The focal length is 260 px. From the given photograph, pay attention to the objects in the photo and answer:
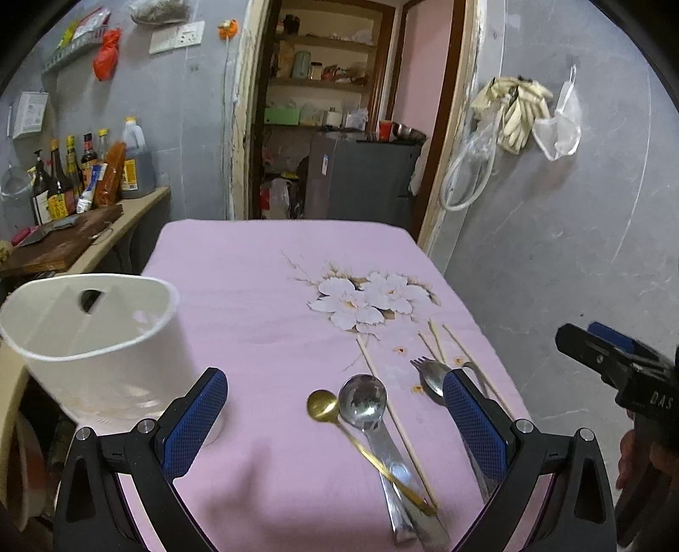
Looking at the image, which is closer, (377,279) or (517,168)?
(377,279)

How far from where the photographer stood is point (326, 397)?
211 mm

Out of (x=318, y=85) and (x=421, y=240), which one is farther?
(x=318, y=85)

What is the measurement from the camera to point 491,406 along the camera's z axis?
0.245 feet

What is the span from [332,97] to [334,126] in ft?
0.964

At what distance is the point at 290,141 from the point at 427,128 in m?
1.003

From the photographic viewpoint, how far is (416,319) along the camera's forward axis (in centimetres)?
32.3

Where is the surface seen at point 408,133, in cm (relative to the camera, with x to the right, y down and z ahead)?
(37.2, -81.8, 109.5)

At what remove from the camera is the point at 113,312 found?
12.6 cm

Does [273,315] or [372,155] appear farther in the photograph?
[372,155]

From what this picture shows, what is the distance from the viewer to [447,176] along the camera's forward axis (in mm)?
682

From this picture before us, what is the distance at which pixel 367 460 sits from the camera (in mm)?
176

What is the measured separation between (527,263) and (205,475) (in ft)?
2.799

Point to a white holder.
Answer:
[98, 344]

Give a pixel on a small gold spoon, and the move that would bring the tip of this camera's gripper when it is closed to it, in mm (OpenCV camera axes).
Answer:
(323,405), offset (-9, 57, 77)

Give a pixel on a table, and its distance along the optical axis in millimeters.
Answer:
(254,271), 354 millimeters

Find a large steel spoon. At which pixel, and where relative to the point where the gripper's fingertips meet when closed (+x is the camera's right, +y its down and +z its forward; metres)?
(363, 401), offset (0.024, 0.052, 0.071)

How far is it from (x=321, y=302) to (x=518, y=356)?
2.277 feet

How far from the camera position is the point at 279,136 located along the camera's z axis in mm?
1606

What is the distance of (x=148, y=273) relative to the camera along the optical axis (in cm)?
31.1

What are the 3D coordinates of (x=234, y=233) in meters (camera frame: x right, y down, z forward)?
(-0.174, -0.107, 0.418)
